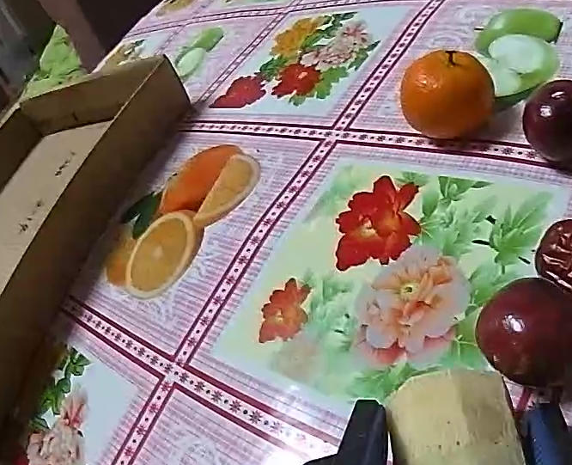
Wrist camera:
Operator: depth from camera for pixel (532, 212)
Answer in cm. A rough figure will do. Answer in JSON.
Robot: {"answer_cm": 16}
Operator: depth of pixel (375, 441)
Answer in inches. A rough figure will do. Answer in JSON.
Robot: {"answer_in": 4}
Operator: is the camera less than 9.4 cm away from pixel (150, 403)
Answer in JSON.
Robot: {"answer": false}
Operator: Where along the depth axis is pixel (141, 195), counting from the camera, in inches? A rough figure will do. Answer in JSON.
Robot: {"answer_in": 11}
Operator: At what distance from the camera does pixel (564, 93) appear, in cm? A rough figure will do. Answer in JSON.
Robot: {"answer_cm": 15}
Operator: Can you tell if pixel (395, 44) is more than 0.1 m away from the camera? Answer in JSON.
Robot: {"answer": true}
